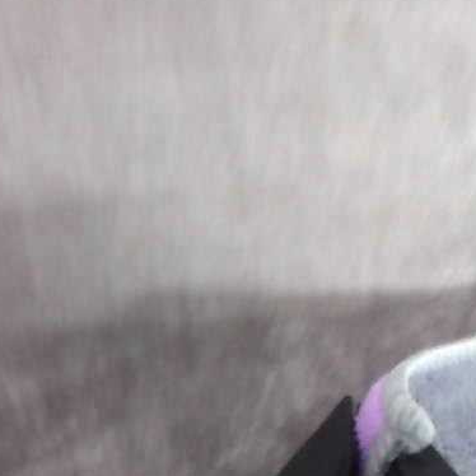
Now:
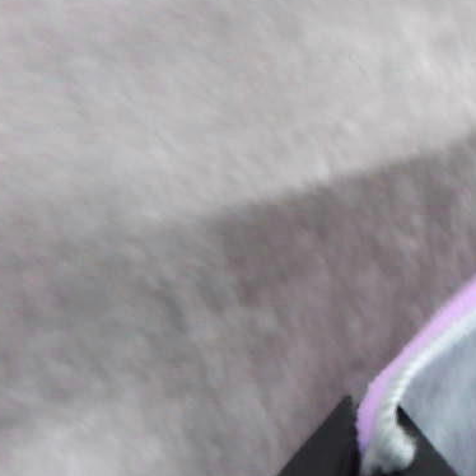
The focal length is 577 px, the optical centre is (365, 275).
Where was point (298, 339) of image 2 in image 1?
out of view
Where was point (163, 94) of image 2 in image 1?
[323, 176]
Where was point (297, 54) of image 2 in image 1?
[458, 152]
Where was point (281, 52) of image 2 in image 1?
[445, 148]
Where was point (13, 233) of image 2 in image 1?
[123, 330]
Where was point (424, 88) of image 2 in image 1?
out of view
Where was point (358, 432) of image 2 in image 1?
on the gripper
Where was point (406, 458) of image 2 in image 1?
on the gripper
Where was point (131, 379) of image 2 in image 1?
out of view
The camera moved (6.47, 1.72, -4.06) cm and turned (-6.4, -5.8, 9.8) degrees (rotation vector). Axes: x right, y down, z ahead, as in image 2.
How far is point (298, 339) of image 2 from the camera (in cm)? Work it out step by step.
In image 1: out of view, so can't triangulate
Depth by eye ≈ 20.5 cm
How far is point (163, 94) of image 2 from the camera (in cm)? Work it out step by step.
In image 1: (323, 176)
Lens distortion: small
Corrected for the turn = (323, 176) rotated by (6.4, 5.8, -9.8) degrees = (359, 113)
Disparity in x = 359 − 163 = 196 px
Pixels from centre = 359 − 365 = -6 px
Depth = (focal length × move right − pixels from centre × move ahead) / disparity = (577 × 6.47 − (-6) × (-4.06)) / 196 = (3733.19 − 24.36) / 196 = 3708.83 / 196 = 18.9 cm
